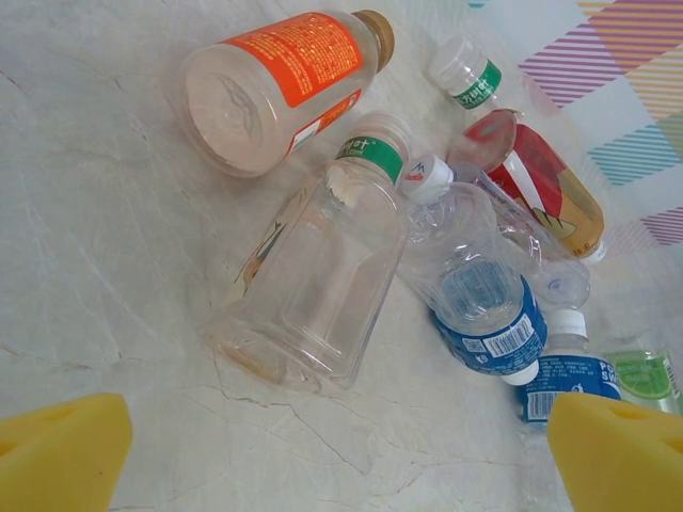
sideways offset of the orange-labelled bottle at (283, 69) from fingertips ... 2.2 cm to the left
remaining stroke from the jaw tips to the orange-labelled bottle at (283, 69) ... 12.4 cm
